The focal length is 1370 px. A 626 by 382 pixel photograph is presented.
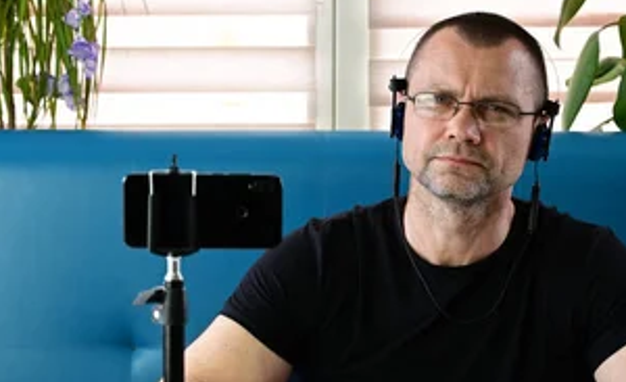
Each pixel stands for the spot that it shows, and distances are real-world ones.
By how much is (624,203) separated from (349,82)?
2.14 feet

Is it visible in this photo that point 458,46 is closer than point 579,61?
Yes

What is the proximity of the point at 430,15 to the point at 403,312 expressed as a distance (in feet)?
3.23

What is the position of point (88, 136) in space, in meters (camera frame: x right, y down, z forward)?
(-0.41, -0.10, 2.51)

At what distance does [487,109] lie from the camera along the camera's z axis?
6.67 feet

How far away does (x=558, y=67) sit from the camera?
2881 millimetres

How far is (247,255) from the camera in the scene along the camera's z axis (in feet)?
8.11

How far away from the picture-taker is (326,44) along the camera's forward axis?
2.84 m

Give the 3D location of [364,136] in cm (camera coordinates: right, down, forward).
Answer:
(9, -10, 251)

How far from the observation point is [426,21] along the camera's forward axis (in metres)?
2.83

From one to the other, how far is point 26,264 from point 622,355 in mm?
1107

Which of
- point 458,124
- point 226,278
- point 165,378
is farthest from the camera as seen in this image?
point 226,278

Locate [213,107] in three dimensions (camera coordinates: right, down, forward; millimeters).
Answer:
(-205, -172, 2841)

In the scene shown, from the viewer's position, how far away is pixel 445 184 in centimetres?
200

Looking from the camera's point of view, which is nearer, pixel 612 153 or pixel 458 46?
pixel 458 46

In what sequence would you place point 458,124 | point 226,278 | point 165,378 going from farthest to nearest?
point 226,278
point 458,124
point 165,378

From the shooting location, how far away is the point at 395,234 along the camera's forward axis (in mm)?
2106

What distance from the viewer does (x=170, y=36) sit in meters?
2.82

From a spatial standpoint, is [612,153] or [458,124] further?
[612,153]

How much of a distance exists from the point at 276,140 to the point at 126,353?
48 cm

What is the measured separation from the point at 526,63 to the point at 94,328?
94cm

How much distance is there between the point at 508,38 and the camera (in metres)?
2.06

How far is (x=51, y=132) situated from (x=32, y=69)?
164 mm
